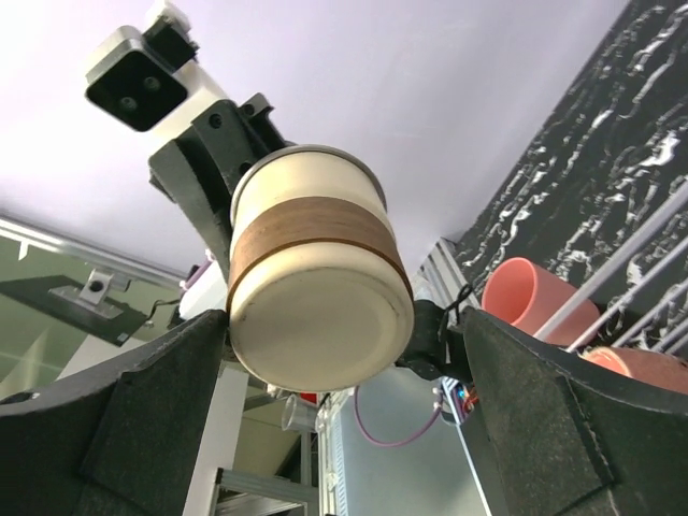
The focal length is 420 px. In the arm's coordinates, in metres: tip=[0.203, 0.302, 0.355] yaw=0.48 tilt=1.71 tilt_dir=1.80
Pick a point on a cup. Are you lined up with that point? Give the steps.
Cup: pixel (320, 298)
Spot straight below the gripper: (343, 317)
Error right in the picture ≈ 0.011 m (measured parallel to the ground, though from here the point appears left of the landing spot)
Error up in the picture ≈ -0.009 m (measured parallel to the ground, though from here the point appears above the landing spot)
Picture right, in the arm's axes = (cos(yaw), sin(yaw)) = (cos(0.48), sin(0.48)) = (0.887, 0.462)
Picture up, in the arm's axes = (-sin(yaw), cos(yaw)) = (-0.462, 0.887)
Move = error right × picture right + error up × picture up = 0.011 × (0.887, 0.462) + (-0.009) × (-0.462, 0.887) = (0.014, -0.003) m
Target = tip + move = (0.203, 0.302) + (0.014, -0.003) = (0.217, 0.299) m
Distance to move = √(0.014² + (-0.003)²) = 0.014 m
Lined up (within 0.02 m)? 0.014 < 0.02, so yes
